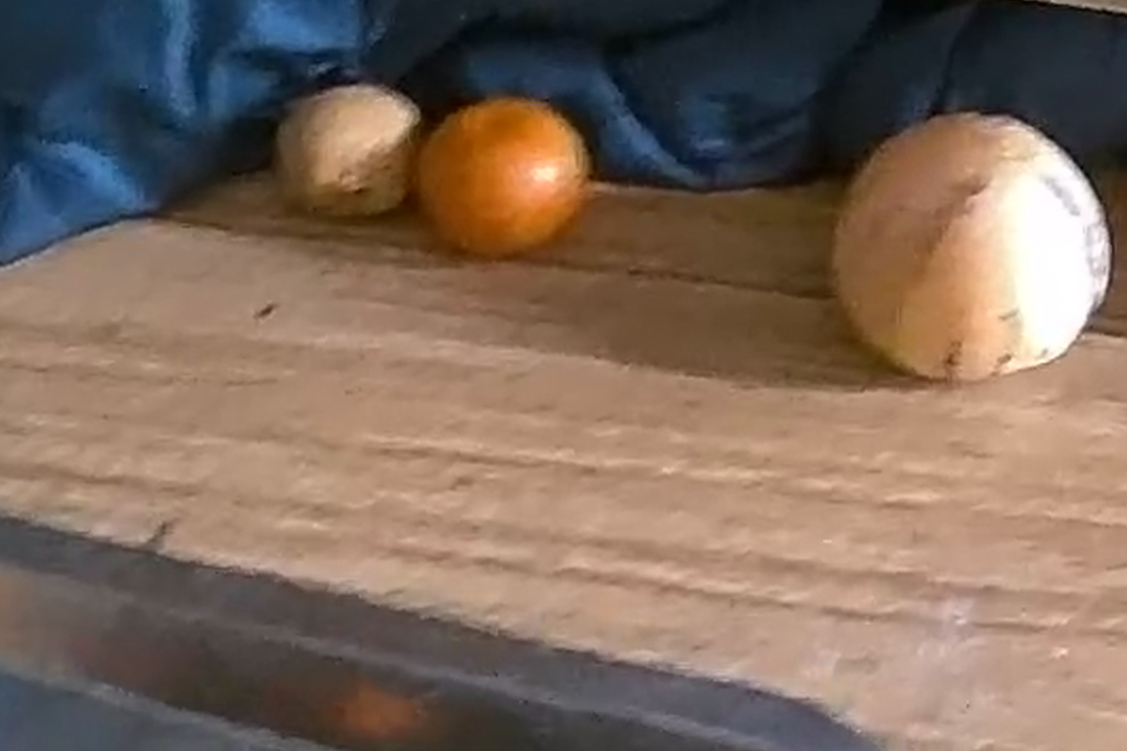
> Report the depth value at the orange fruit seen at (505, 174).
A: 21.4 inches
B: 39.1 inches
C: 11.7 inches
C
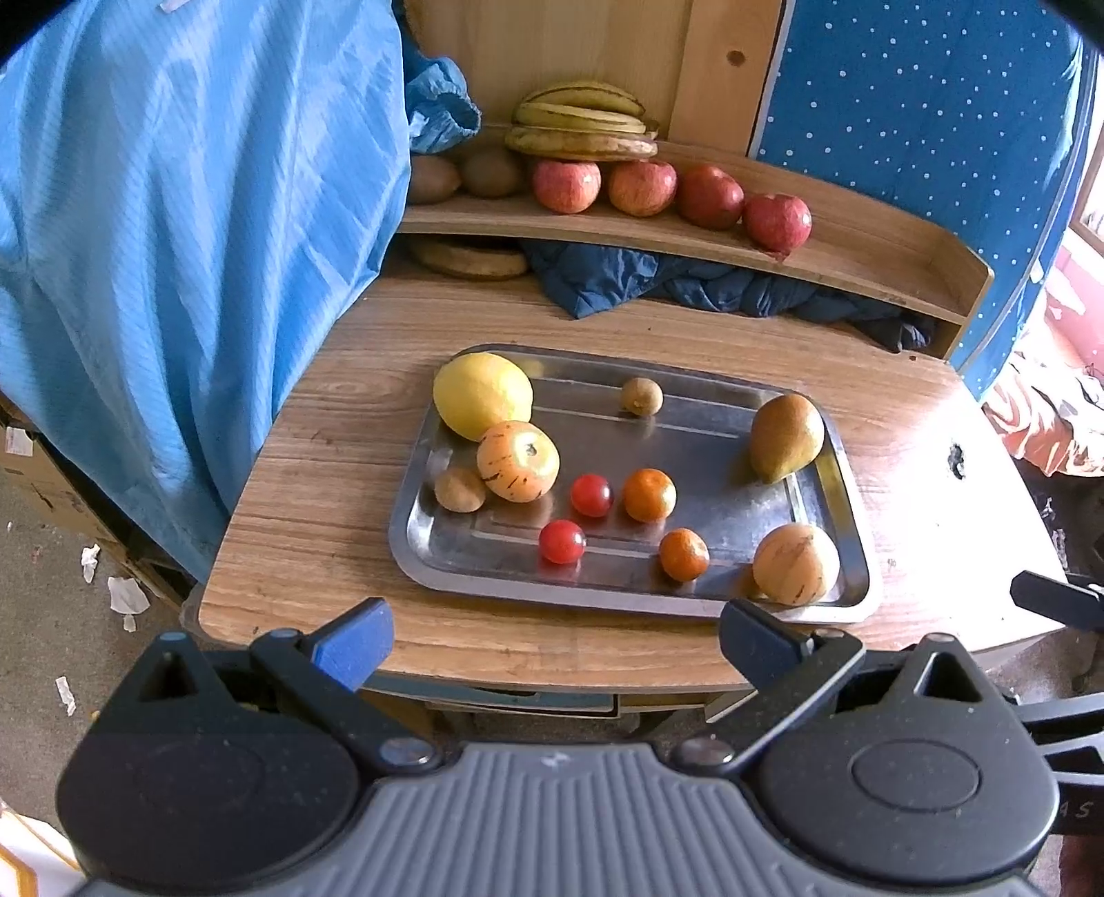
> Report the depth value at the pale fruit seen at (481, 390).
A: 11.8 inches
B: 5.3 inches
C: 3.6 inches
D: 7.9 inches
A
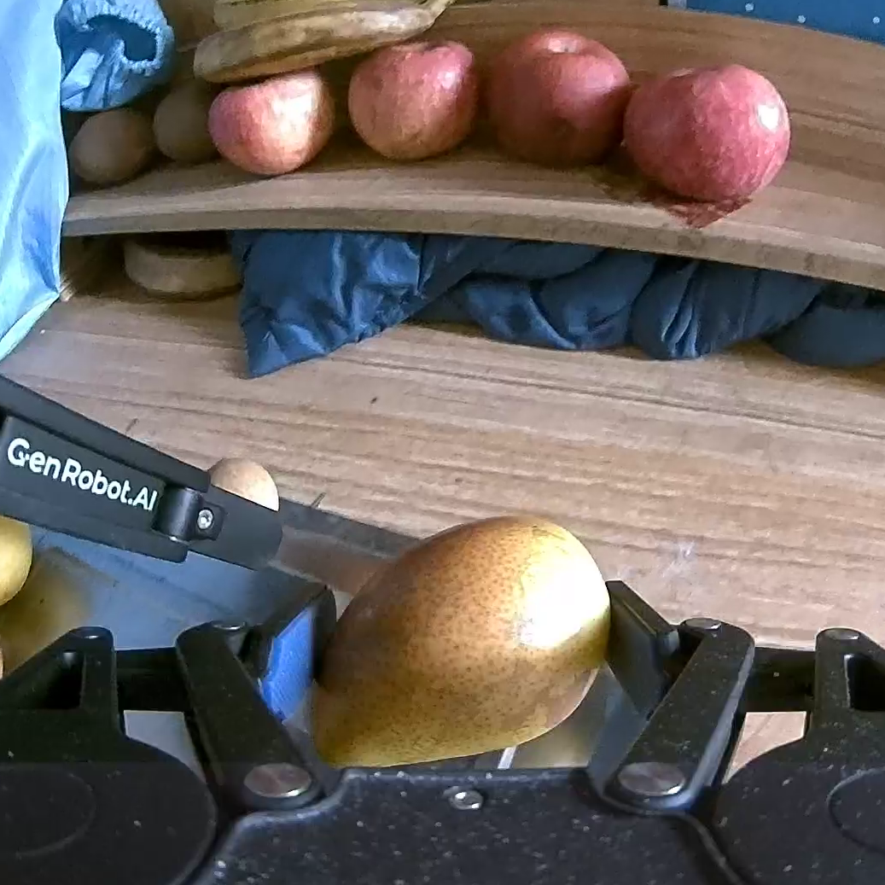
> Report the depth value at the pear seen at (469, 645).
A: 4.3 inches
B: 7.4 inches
A
